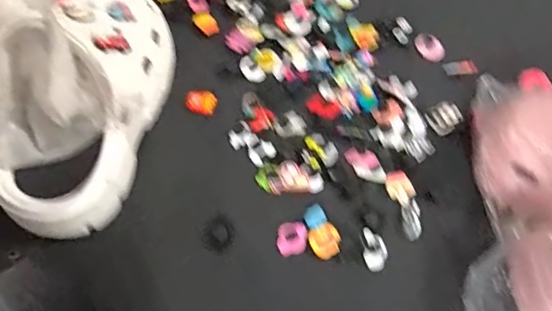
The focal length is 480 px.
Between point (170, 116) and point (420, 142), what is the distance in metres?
0.242

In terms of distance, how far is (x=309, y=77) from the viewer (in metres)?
0.484

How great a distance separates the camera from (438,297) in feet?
1.399

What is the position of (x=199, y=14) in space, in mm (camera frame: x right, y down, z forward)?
(-83, -154, 521)

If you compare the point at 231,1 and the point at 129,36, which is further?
the point at 231,1

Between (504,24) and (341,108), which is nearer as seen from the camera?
(341,108)

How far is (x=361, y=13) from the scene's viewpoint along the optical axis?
0.547 m

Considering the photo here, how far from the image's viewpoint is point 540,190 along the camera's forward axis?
0.381 metres

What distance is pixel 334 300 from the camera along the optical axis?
0.462 meters

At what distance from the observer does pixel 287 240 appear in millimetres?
403

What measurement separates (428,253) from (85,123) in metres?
0.318

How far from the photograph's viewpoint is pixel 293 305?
1.543 ft

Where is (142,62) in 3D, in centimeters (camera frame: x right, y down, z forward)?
(-11.6, -8.0, 41.4)

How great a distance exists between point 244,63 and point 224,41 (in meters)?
0.035

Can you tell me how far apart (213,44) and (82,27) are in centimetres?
14.6

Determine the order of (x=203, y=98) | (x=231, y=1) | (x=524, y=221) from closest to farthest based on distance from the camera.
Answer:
1. (x=524, y=221)
2. (x=203, y=98)
3. (x=231, y=1)

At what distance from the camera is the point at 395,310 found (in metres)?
0.438

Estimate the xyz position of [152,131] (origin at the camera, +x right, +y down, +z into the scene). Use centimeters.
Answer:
(-12.1, -2.4, 46.7)

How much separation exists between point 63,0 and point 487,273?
411mm

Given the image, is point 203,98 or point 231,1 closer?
point 203,98

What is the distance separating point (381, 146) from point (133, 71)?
9.17 inches

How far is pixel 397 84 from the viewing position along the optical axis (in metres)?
0.485

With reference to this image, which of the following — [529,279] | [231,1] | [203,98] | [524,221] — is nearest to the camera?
[529,279]
